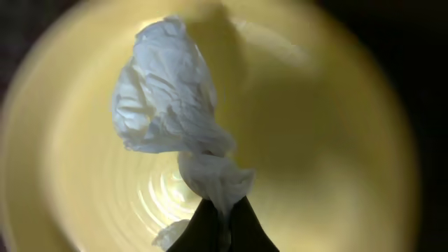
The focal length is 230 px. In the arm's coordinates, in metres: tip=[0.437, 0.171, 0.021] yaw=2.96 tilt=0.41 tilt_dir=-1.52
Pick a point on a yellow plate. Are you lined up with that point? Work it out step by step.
Yellow plate: at (329, 154)
Spot straight below the gripper: (226, 188)
Offset right in the picture ≈ 0.052 m
Offset up in the picture ≈ 0.020 m
Picture right, in the arm's axes = (cos(yaw), sin(yaw)) = (cos(2.96), sin(2.96)) = (-0.984, 0.181)
Picture up, in the arm's axes = (-sin(yaw), cos(yaw)) = (-0.181, -0.984)
Move = offset right × picture right + offset up × picture up = 0.052 × (-0.984, 0.181) + 0.020 × (-0.181, -0.984) = (-0.055, -0.010) m
New position = tip + move = (0.437, 0.171) + (-0.055, -0.010) = (0.382, 0.161) m
Distance to move = √((-0.055)² + (-0.010)²) = 0.056 m
Lined up (within 0.02 m)? 0.056 ≥ 0.02, so no
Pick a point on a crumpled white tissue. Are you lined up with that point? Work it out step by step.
Crumpled white tissue: at (168, 105)
Spot straight below the gripper: (226, 188)
Offset right in the picture ≈ -0.024 m
Offset up in the picture ≈ 0.043 m
Picture right, in the arm's axes = (cos(yaw), sin(yaw)) = (cos(2.96), sin(2.96)) = (-0.984, 0.181)
Picture up, in the arm's axes = (-sin(yaw), cos(yaw)) = (-0.181, -0.984)
Move = offset right × picture right + offset up × picture up = -0.024 × (-0.984, 0.181) + 0.043 × (-0.181, -0.984) = (0.016, -0.047) m
New position = tip + move = (0.437, 0.171) + (0.016, -0.047) = (0.453, 0.124) m
Distance to move = √(0.016² + (-0.047)²) = 0.050 m
Lined up (within 0.02 m)? 0.050 ≥ 0.02, so no
